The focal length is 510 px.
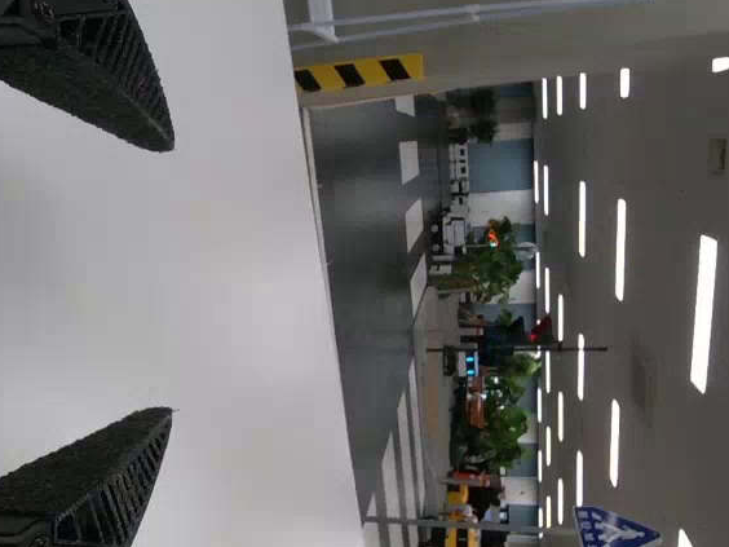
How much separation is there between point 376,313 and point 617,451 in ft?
12.55

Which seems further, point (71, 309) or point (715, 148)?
point (715, 148)

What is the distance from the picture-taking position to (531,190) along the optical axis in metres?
10.53

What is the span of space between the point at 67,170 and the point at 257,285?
8.67 inches

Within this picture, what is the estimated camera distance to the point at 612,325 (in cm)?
644.9

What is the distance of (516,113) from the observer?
10277mm

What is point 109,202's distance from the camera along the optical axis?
0.28m

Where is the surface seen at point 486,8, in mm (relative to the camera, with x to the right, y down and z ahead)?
(404, -876, 1665)

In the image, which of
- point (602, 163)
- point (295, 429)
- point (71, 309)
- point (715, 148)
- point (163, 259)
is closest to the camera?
point (71, 309)

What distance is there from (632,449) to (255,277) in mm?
6467

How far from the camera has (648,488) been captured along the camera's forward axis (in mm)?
5210

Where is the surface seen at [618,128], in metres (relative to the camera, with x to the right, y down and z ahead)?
(3.050, -1.740, 6.007)

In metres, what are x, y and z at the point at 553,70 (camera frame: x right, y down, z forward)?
(0.856, -0.918, 2.272)

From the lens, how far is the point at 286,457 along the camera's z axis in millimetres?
510

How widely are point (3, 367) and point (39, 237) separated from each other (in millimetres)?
61

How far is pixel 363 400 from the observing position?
429.1 cm

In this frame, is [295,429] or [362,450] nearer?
[295,429]

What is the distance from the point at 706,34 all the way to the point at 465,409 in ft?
27.38

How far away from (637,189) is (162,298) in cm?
602.4

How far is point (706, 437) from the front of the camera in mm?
3927

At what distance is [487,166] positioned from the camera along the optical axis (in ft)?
34.77

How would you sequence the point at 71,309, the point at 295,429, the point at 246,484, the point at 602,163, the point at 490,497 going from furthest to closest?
the point at 490,497 → the point at 602,163 → the point at 295,429 → the point at 246,484 → the point at 71,309

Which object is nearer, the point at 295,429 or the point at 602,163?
the point at 295,429
